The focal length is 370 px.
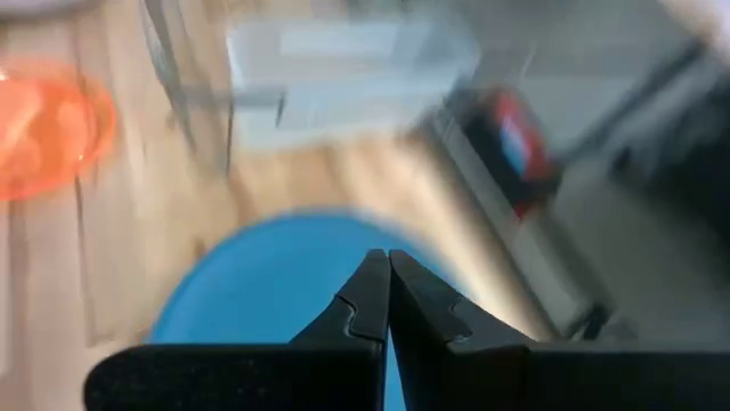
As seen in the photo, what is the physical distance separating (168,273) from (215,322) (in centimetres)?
5.7

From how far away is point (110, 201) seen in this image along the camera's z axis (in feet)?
0.98

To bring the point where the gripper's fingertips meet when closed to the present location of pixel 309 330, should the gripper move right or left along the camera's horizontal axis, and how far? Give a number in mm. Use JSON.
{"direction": "left", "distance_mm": 20}

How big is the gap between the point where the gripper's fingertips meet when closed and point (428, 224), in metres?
0.26

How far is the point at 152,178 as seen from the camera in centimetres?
31.7

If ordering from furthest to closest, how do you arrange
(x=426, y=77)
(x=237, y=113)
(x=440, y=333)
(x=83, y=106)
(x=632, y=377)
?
(x=83, y=106) > (x=426, y=77) > (x=237, y=113) > (x=440, y=333) > (x=632, y=377)

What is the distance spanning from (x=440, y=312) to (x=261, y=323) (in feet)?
0.76

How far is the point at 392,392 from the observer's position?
0.27 m

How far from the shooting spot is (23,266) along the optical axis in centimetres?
26.0

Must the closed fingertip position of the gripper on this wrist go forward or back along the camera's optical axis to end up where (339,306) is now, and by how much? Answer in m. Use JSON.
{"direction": "back", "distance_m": 0.038}

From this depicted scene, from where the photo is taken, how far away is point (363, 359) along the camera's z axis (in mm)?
35

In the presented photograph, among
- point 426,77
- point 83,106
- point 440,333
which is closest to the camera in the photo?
point 440,333

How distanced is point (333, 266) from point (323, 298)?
28 millimetres

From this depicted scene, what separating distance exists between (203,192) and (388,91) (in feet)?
0.59

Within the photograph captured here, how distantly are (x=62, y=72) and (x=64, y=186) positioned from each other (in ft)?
0.41

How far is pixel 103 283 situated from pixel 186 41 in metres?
0.27

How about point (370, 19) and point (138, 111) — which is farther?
point (138, 111)

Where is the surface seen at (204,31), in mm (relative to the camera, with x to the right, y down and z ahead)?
(-180, -194, 419)

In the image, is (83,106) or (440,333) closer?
(440,333)

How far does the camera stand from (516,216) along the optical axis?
39.6 centimetres

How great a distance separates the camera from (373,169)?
384mm

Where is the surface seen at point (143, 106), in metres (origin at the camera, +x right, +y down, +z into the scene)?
(-0.209, -0.090, 0.350)

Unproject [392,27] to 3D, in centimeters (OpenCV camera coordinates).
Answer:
(2.4, -14.4, 30.6)

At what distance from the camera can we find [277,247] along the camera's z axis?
303 mm

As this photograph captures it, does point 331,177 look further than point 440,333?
Yes

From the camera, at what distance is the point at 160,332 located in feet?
0.81

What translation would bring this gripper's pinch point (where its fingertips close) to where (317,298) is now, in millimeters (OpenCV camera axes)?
(-47, 58, 185)
